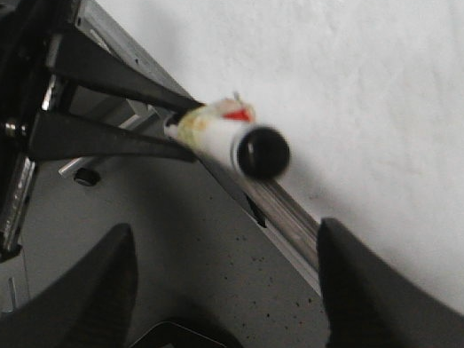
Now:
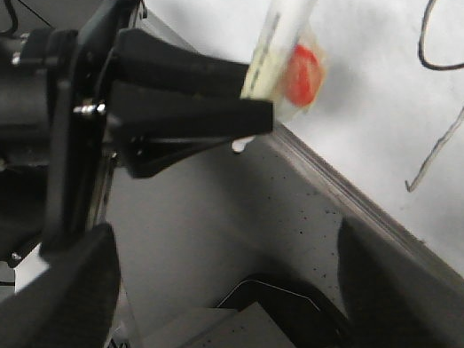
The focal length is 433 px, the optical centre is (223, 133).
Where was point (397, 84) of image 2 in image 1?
[313, 79]
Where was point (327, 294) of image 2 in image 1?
[244, 344]
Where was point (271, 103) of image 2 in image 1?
moved
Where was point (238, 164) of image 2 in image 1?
[171, 202]
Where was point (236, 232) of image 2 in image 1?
[160, 272]
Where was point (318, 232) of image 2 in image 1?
[242, 278]
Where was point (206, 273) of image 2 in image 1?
hidden
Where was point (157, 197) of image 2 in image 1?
[82, 228]
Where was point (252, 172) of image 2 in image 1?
[184, 212]
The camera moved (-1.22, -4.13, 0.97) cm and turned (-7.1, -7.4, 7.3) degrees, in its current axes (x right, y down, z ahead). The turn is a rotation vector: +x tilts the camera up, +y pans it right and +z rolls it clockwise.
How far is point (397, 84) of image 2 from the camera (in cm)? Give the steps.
Match in image 1: (313, 79)
Lens distortion: small
Without the rotation = (313, 79) rotated by (7.1, 7.4, -7.3) degrees = (365, 5)
Parallax in y = 5 − 84 = -79 px
Pixels from centre = 5 − 133 = -128 px
Depth = (focal length × move down − pixels from centre × move ahead) / parallax = (433 × (-4.13) − (-128) × 0.97) / (-79) = (-1788.29 − (-124.16)) / (-79) = -1664.13 / (-79) = 21.1 cm
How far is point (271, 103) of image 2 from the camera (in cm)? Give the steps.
Match in image 1: it moved, so can't triangulate
Estimated depth ≈ 19.2 cm
